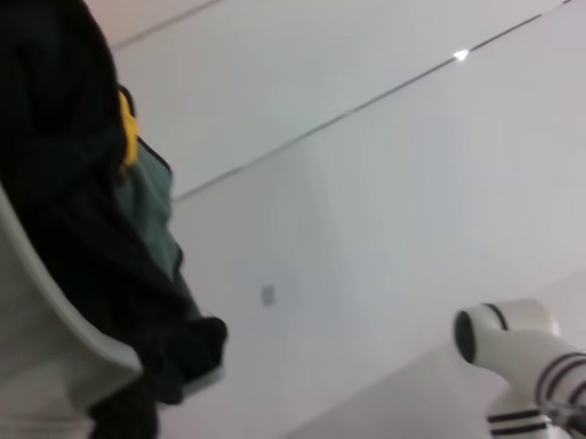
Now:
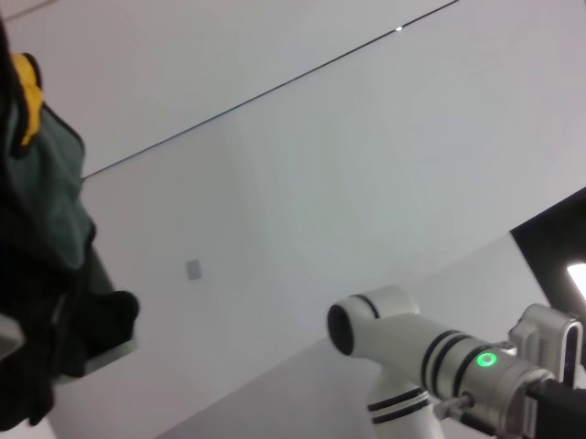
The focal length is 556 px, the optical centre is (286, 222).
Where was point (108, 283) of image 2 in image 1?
[196, 308]
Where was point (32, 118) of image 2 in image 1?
[130, 146]
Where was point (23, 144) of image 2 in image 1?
[119, 172]
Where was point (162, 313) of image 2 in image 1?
[238, 339]
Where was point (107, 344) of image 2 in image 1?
[199, 370]
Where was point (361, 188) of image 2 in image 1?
[438, 211]
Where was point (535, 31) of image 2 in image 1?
out of view
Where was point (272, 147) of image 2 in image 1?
[345, 171]
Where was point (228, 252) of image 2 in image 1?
[302, 278]
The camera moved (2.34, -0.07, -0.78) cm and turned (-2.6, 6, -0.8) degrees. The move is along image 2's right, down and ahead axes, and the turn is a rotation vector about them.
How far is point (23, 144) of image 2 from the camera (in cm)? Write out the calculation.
Same point in image 1: (119, 172)
Lens distortion: small
Corrected for the turn = (119, 172) rotated by (2.6, -6, 0.8) degrees = (53, 141)
Shift in x = 53 - 23 = 30 px
Pixels from centre = 53 - 286 = -233 px
Depth = (focal length · move right - pixels from centre · move ahead) / shift = (556 · 2.34 - (-233) · (-0.78)) / 30 = (1301.04 - 181.74) / 30 = 1119.3 / 30 = 37.3 cm
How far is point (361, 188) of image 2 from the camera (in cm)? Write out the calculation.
Same point in image 1: (438, 211)
Lens distortion: small
Corrected for the turn = (438, 211) rotated by (2.6, -6, 0.8) degrees = (377, 188)
Shift in x = 377 - 361 = 16 px
Pixels from centre = 377 - 286 = 91 px
Depth = (focal length · move right - pixels from centre · move ahead) / shift = (556 · 2.34 - 91 · (-0.78)) / 16 = (1301.04 - (-70.98)) / 16 = 1372.02 / 16 = 85.8 cm
